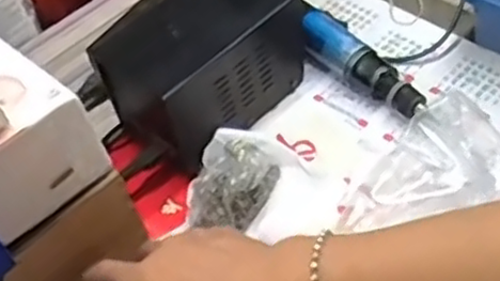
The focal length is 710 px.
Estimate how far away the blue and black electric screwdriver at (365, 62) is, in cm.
66.1
